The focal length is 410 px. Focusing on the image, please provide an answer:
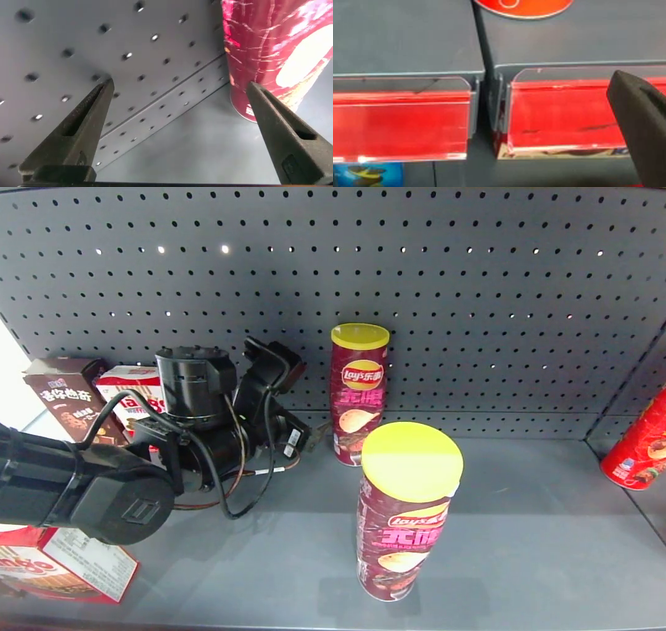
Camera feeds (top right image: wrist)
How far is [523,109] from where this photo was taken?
0.694 feet

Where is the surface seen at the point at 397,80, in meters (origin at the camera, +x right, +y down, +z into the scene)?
(-0.051, -0.007, 0.198)

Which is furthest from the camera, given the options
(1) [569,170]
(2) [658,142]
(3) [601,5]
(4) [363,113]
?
(1) [569,170]

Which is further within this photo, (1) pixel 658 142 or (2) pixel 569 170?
(2) pixel 569 170

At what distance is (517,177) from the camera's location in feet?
1.95

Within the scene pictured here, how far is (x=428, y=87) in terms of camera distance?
198mm

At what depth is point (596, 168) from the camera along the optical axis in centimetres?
62.4

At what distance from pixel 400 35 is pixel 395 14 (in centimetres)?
1.7

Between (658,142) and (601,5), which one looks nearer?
(658,142)

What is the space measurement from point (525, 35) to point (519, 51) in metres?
0.01

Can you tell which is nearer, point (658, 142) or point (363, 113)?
point (658, 142)

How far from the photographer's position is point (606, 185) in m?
0.61

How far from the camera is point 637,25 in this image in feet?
0.80

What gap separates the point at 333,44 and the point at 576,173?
1.560 feet

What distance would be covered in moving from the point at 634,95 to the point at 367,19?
15.5 cm

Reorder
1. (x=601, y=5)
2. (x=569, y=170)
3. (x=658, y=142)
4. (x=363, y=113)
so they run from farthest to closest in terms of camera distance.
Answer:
(x=569, y=170)
(x=601, y=5)
(x=363, y=113)
(x=658, y=142)

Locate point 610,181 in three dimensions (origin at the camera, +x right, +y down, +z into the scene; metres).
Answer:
(0.154, 0.126, 0.617)

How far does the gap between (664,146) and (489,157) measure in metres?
0.51

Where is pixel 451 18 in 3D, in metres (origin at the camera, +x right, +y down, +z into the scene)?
(-0.027, -0.042, 0.229)

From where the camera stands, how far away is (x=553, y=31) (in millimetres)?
232

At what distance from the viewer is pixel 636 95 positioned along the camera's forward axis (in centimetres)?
11.7

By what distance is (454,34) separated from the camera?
0.724ft

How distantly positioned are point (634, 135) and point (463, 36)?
12.4 cm
